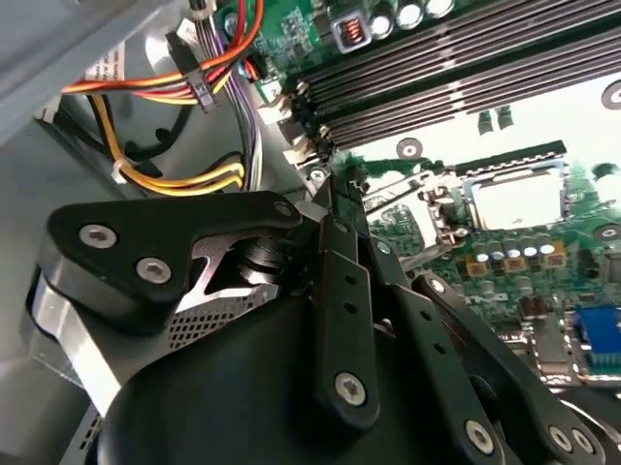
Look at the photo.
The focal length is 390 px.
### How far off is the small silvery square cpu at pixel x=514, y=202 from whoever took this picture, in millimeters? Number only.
165

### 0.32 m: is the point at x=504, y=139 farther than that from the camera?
No

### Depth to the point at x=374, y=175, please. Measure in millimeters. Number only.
180

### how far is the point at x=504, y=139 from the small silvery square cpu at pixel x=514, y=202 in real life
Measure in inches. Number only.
1.2

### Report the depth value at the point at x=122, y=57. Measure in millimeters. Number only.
118

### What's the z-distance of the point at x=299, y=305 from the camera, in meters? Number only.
0.087

